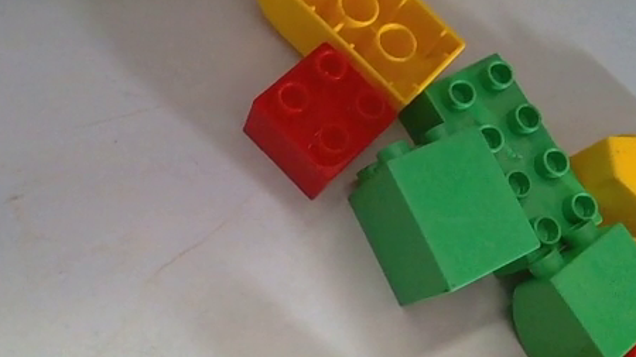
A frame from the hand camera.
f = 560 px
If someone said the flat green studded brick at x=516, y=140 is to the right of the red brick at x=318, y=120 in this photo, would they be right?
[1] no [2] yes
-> 2
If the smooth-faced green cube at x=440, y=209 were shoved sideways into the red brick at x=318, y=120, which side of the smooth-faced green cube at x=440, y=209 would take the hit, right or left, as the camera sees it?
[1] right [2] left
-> 2
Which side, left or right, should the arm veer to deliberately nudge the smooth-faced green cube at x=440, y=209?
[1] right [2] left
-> 1
